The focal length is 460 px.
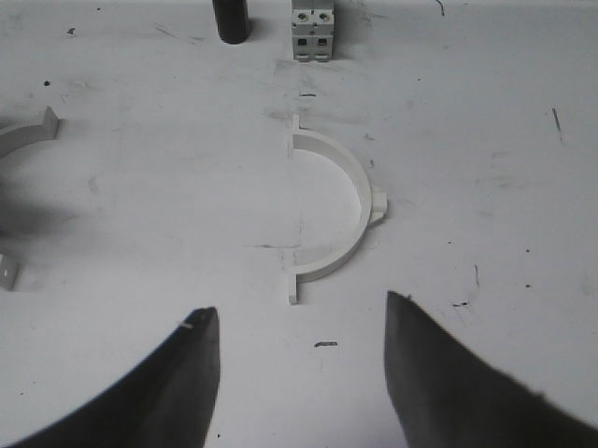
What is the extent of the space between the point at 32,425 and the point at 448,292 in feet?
0.950

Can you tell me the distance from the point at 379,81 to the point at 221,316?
25.1 cm

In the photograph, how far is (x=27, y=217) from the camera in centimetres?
36.0

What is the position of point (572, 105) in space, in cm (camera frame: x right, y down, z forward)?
(24.0, -9.3, 40.3)

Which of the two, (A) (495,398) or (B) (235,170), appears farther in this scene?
(B) (235,170)

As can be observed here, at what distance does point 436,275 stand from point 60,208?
29.2 centimetres

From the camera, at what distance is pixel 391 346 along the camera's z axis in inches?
4.36

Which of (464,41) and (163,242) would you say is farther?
(464,41)

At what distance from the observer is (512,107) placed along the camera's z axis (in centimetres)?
40.4

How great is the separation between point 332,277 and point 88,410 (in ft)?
0.892

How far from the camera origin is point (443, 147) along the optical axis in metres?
0.386

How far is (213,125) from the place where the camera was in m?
0.399

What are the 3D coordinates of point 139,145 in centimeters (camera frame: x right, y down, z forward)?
(-13.2, -5.8, 39.0)

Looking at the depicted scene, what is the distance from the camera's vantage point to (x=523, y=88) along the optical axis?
413mm

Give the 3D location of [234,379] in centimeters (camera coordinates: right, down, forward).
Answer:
(-4.0, 11.0, 30.5)

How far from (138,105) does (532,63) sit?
0.358 meters

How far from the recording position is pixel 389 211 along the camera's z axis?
360 millimetres

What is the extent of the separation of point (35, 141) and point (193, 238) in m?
0.166

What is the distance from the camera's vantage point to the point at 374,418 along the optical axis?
0.293 m

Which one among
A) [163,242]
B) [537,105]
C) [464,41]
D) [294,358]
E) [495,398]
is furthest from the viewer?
[464,41]

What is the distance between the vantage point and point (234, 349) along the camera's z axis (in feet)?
1.030

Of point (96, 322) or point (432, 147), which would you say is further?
point (432, 147)

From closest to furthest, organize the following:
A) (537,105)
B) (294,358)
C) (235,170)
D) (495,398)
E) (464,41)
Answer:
(495,398)
(294,358)
(235,170)
(537,105)
(464,41)
